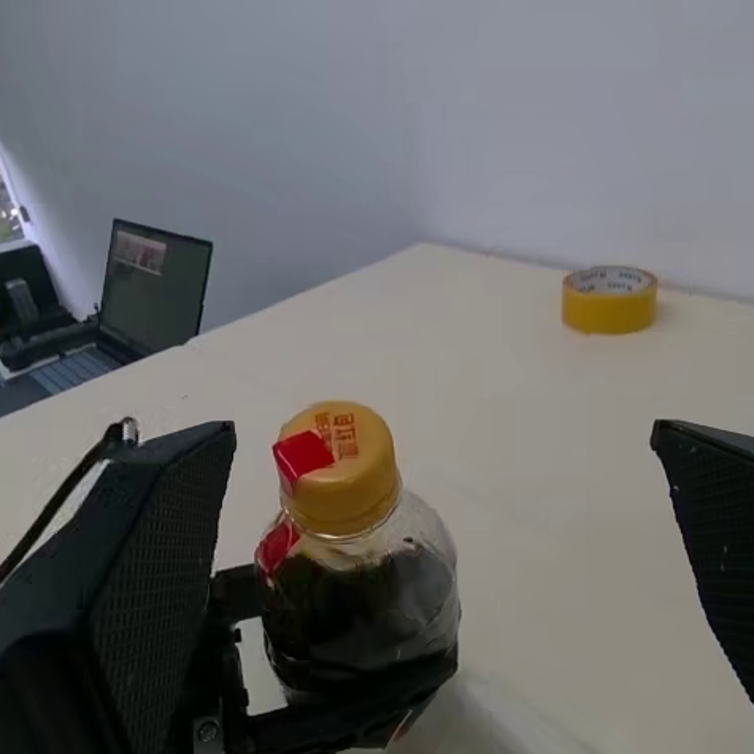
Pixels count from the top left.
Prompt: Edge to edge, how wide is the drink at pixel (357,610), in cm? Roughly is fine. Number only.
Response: 6

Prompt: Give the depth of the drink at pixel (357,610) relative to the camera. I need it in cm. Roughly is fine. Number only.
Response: 18

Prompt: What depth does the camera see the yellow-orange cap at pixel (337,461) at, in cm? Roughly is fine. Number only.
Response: 15

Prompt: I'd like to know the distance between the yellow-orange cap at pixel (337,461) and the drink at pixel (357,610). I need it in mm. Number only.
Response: 50

